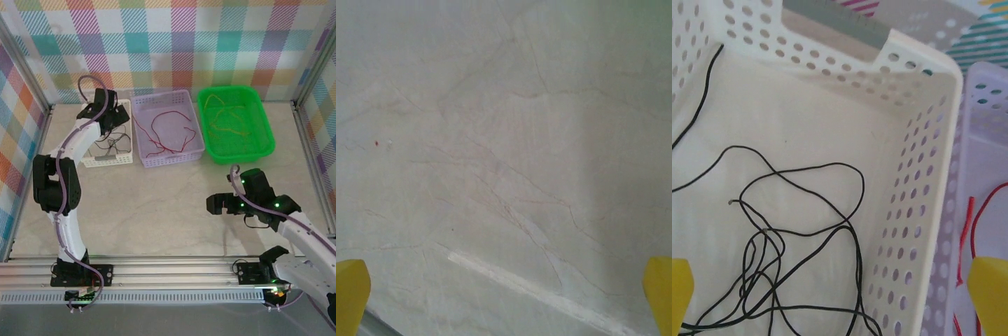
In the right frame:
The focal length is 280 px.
Query: Could you estimate how far the white basket located at (926,183) is from the camera? Roughly is fine. Spell it out.
Result: nineteen centimetres
Query: From where this photo was taken, how far away is the surface at (862,171)? Roughly is fine. Spell it out.
Result: twenty-five centimetres
Query: What depth would a depth sensor at the camera report for the surface at (695,231)? Roughly is fine. Spell it out.
Result: twenty centimetres
Query: which of the surface at (684,256) and the surface at (878,224) does the camera see from farther away
Result: the surface at (878,224)
Query: how far between the white basket located at (926,183) and the surface at (695,231)
Roughly is fine. Spell it out.
Result: eighteen centimetres
Query: How far is the surface at (710,175) from me, looking through this camera? Roughly is fine. Spell it out.
Result: twenty-two centimetres
